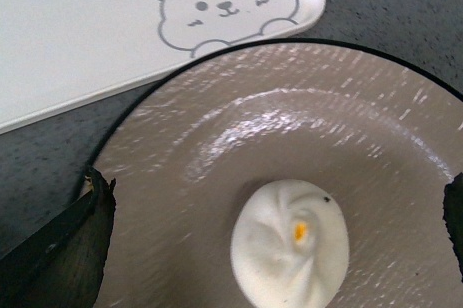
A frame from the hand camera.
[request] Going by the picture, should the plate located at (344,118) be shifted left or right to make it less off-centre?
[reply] Left
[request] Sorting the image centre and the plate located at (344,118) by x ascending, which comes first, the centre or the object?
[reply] The centre
